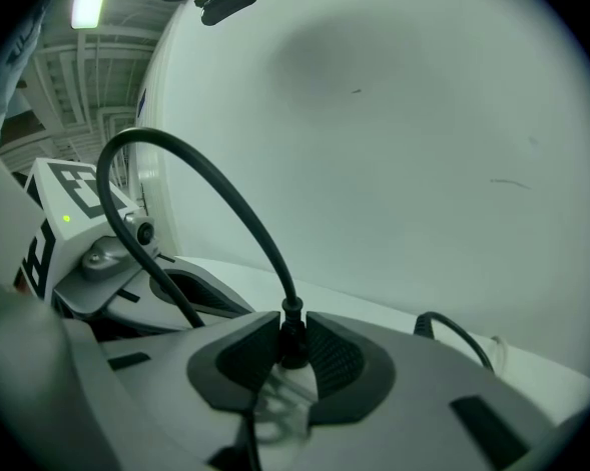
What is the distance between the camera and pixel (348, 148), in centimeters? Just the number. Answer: 12.9
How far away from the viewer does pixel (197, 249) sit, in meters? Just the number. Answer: 0.388
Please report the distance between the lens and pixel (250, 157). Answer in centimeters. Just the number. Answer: 19.0
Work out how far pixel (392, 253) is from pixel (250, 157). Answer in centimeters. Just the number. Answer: 20.9
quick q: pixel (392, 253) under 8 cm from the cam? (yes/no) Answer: no
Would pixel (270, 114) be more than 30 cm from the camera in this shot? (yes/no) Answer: no
